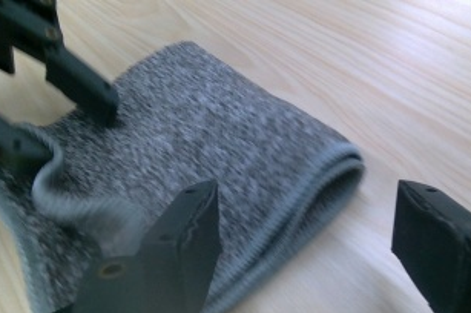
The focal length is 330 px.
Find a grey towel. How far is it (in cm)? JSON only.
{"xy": [206, 128], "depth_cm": 15.4}
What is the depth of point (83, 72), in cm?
16.1
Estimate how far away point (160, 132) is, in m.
0.16
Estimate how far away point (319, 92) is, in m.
0.20
